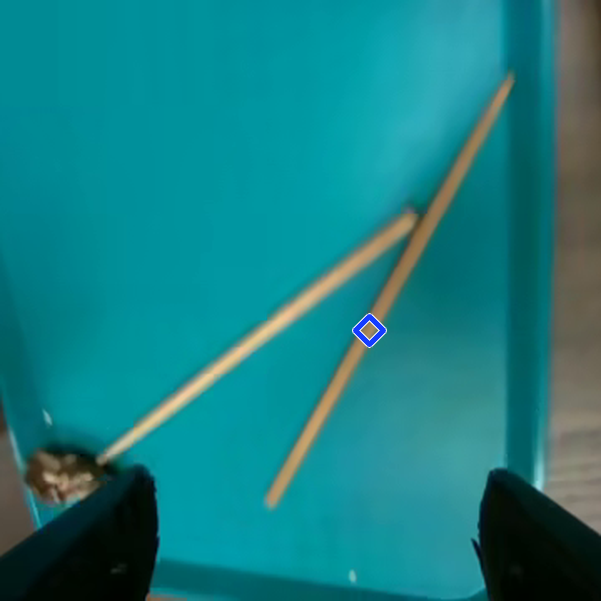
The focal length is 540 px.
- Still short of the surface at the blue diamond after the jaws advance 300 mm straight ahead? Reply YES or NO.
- NO
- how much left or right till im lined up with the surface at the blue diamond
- right by 25 mm
